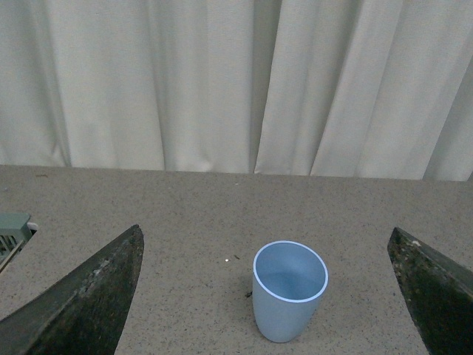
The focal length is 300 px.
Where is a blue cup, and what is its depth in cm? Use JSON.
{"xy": [288, 292], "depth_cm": 37.6}
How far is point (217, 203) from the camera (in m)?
0.564
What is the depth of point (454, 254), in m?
0.484
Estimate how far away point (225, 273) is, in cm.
42.9
